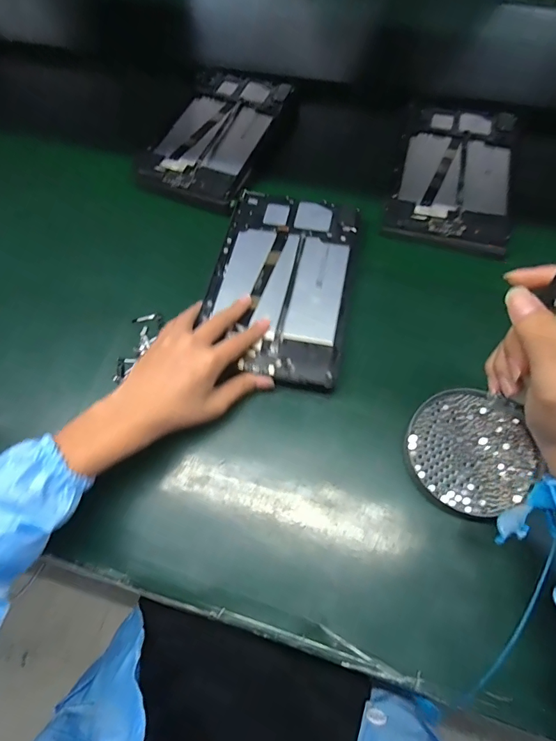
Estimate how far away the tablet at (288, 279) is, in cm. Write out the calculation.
Edges: (302, 200), (274, 381)
Physical span ≈ 20.2 cm
Apparent span = √((302 - 274)² + (381 - 200)²) = 183 px
Focal length ≈ 410 px
Distance = focal length · physical span / apparent span = 410 · 20.2 / 183 = 45.3 cm
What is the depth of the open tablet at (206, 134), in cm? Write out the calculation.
Edges: (244, 75), (178, 199)
Physical span ≈ 20.0 cm
Apparent span = √((244 - 178)² + (199 - 75)²) = 140 px
Distance = focal length · physical span / apparent span = 410 · 20.0 / 140 = 58.6 cm
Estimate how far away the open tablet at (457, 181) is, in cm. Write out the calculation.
Edges: (453, 109), (453, 247)
Physical span ≈ 18.2 cm
Apparent span = 247 - 109 = 138 px
Distance = focal length · physical span / apparent span = 410 · 18.2 / 138 = 54.1 cm
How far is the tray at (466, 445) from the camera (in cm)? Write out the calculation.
Edges: (406, 458), (541, 458)
Physical span ≈ 12.5 cm
Apparent span = 541 - 406 = 135 px
Distance = focal length · physical span / apparent span = 410 · 12.5 / 135 = 38.0 cm
